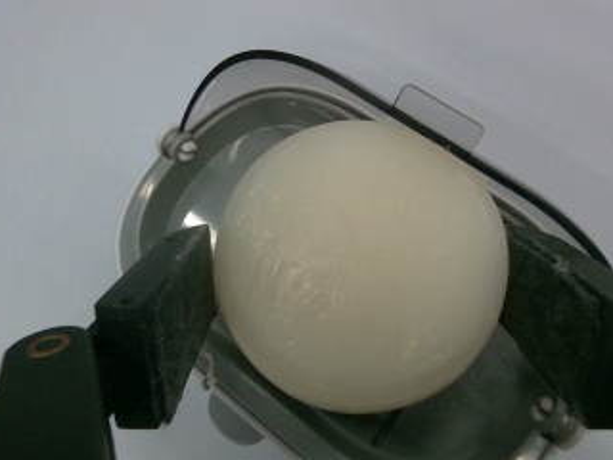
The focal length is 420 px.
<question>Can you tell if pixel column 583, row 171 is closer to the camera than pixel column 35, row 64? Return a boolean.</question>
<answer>True</answer>
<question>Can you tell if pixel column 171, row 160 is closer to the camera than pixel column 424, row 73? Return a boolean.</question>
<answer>True</answer>
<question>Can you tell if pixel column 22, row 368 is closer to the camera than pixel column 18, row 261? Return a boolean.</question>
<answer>True</answer>
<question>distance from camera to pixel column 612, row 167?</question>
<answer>0.140 meters</answer>
